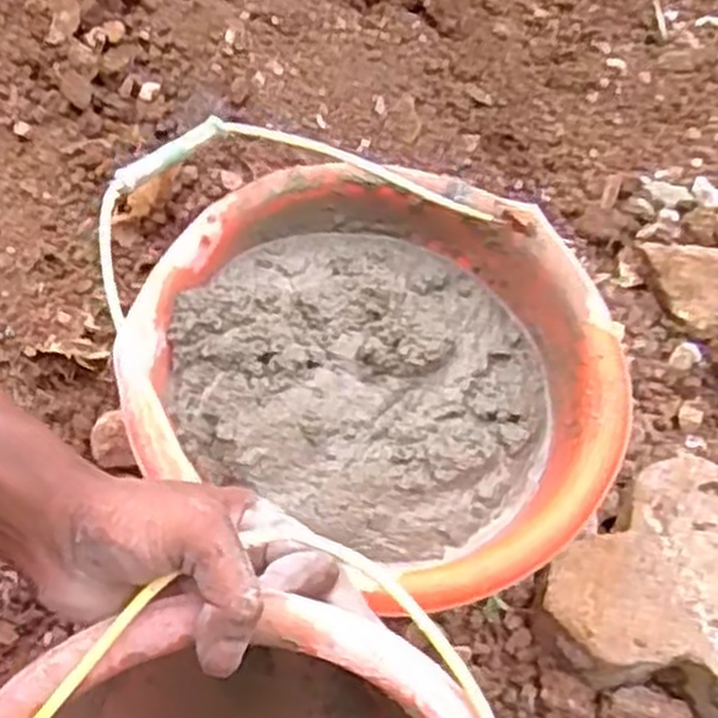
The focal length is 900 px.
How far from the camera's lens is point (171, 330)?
1.832ft

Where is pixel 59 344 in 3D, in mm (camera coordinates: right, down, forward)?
(-222, -11, 647)

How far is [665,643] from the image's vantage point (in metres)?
0.619

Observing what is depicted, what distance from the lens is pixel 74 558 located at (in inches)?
14.07

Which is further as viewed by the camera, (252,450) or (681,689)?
(681,689)

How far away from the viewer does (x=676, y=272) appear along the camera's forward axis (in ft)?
2.721

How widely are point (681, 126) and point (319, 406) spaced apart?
587 millimetres

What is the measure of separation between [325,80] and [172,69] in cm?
13.3

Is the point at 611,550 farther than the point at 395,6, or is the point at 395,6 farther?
the point at 395,6

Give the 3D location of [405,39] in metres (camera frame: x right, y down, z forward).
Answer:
(0.038, -0.285, 0.832)

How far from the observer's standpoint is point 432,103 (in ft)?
2.699

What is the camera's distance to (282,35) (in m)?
0.784

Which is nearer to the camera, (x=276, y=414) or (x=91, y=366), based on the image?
(x=276, y=414)

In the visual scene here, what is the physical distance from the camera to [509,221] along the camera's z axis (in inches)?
22.41

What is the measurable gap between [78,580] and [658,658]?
16.26 inches

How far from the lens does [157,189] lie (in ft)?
2.227

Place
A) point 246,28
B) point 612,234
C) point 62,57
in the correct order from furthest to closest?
point 612,234, point 246,28, point 62,57

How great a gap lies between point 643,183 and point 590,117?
0.316ft

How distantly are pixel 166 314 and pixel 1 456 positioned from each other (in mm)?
198

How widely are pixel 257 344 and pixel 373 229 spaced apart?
120 mm

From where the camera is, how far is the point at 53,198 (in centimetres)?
67.3

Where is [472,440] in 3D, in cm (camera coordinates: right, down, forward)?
(6.6, 4.9, 55.0)

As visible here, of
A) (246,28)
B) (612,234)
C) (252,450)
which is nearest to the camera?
(252,450)
